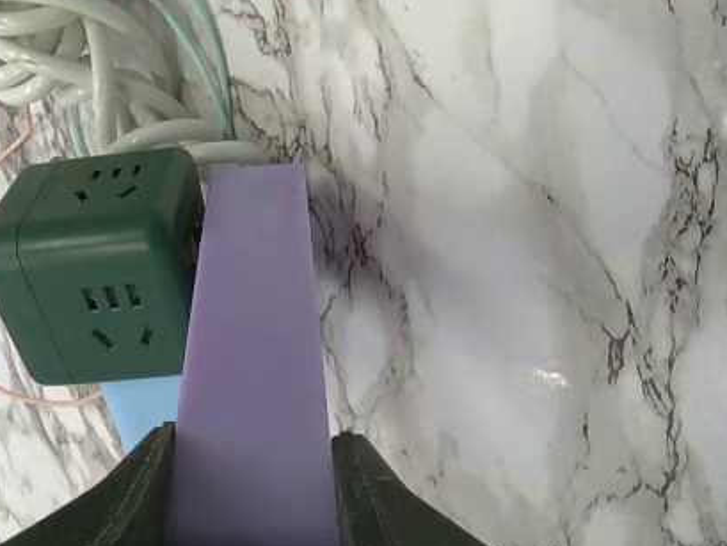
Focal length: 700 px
If a hook dragged the green cube at (x=91, y=285) horizontally until it lined up with the picture's centre, would it move right or left?
right
Suppose two grippers wait at opposite side edges of the image. Which one, right or left, has the shorter reach to the purple block at (x=251, y=447)?
left
Once the photo is flipped left to right, which side of the frame holds the purple block at (x=251, y=447), right or left?
right
Swinging the camera to the left, is the green cube at (x=91, y=285) lost from view earlier or later than the middle of the current shot?
later
